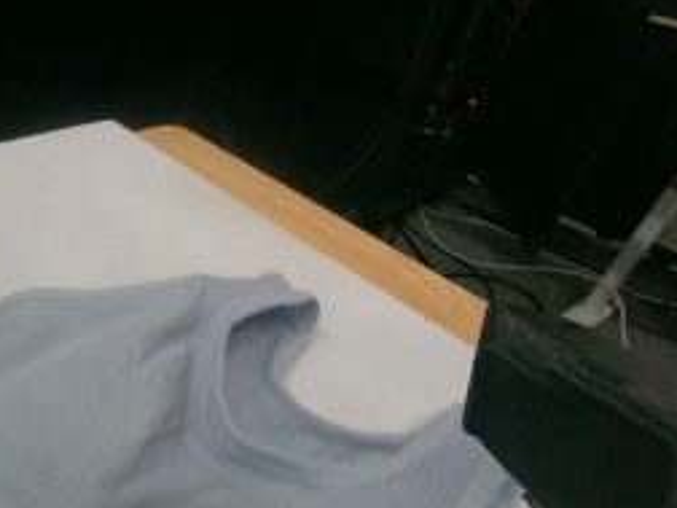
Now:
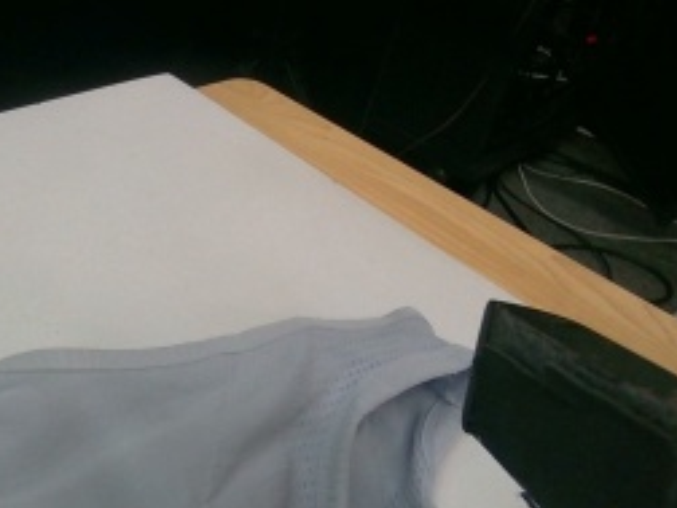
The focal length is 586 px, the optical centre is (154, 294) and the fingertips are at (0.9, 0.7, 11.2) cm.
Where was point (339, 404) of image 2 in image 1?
[221, 318]
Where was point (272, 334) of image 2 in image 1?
[180, 280]
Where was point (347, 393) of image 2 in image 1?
[227, 312]
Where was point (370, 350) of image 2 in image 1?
[243, 291]
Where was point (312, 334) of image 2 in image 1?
[207, 281]
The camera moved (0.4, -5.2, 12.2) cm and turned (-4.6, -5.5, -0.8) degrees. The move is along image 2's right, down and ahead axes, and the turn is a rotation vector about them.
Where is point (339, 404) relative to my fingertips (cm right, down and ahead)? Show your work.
Match in image 1: (221, 318)
Lens distortion: small
Corrected for the turn = (221, 318) rotated by (4.6, 5.5, 0.8) degrees = (279, 272)
Disparity in y = 272 - 404 = -132 px
Pixels from centre = 272 - 294 = -22 px
Depth = (focal length × move down - pixels from centre × move ahead) / disparity = (586 × (-5.2) - (-22) × 12.2) / (-132) = (-3047.2 - (-268.4)) / (-132) = -2778.8 / (-132) = 21.1 cm
Right of the camera = (x - centre x) × depth / focal length = (339 - 154) × 21.1 / 586 = 6.7 cm
Down from the camera = (y - centre y) × depth / focal length = (404 - 294) × 21.1 / 586 = 4.0 cm
From the fingertips = (right, down, depth) - fingertips = (6.7, 4.0, 21.1) - (0.9, 0.7, 11.2) = (5.8, 3.3, 9.9) cm
Is that point where the fingertips would close? no
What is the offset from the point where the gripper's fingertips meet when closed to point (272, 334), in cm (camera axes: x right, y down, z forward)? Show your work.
Match in image 1: (180, 280)
Lens distortion: small
Corrected for the turn = (180, 280) rotated by (4.6, 5.5, 0.8) degrees = (238, 233)
Disparity in y = 233 - 334 = -101 px
Pixels from centre = 233 - 294 = -61 px
Depth = (focal length × move down - pixels from centre × move ahead) / disparity = (586 × (-5.2) - (-61) × 12.2) / (-101) = (-3047.2 - (-744.2)) / (-101) = -2303 / (-101) = 22.8 cm
Right of the camera = (x - centre x) × depth / focal length = (272 - 154) × 22.8 / 586 = 4.6 cm
Down from the camera = (y - centre y) × depth / focal length = (334 - 294) × 22.8 / 586 = 1.6 cm
From the fingertips = (right, down, depth) - fingertips = (4.6, 1.6, 22.8) - (0.9, 0.7, 11.2) = (3.7, 0.9, 11.6) cm
Is that point where the fingertips would close? no
